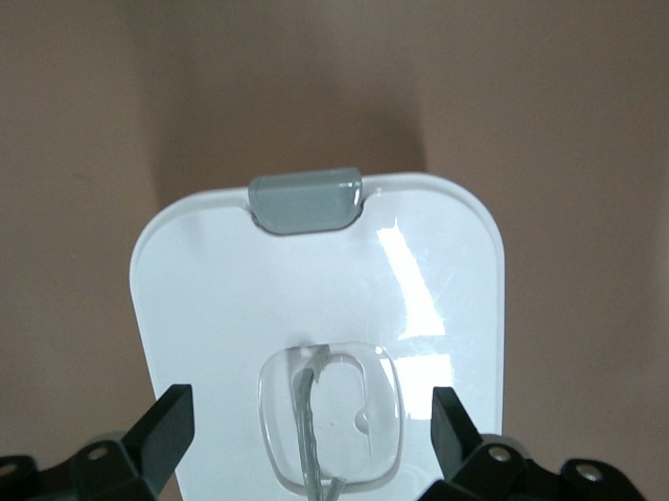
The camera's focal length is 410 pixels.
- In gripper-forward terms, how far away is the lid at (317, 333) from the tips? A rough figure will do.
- The lid at (317, 333): 0.10 m.
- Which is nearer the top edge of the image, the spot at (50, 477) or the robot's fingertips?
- The robot's fingertips are nearer the top of the image than the spot at (50, 477).
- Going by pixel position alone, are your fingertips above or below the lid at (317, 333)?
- The fingertips appear below the lid at (317, 333) in the image.
